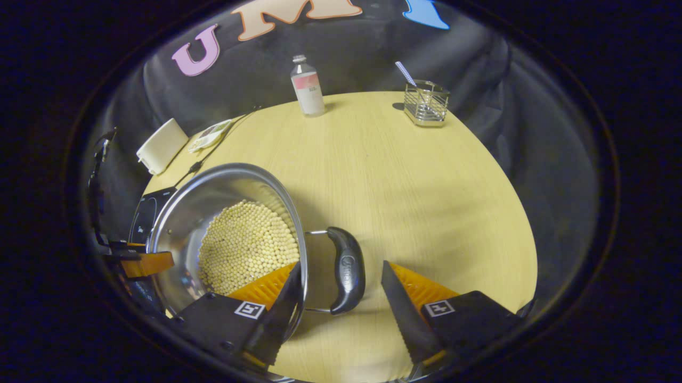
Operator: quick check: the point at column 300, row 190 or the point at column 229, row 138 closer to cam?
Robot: The point at column 300, row 190.
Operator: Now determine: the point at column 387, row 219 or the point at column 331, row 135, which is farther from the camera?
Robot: The point at column 331, row 135.
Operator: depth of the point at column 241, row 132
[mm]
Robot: 410 mm.
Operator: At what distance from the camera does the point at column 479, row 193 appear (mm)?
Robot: 202 mm.
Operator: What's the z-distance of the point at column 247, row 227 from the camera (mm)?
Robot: 199 mm.
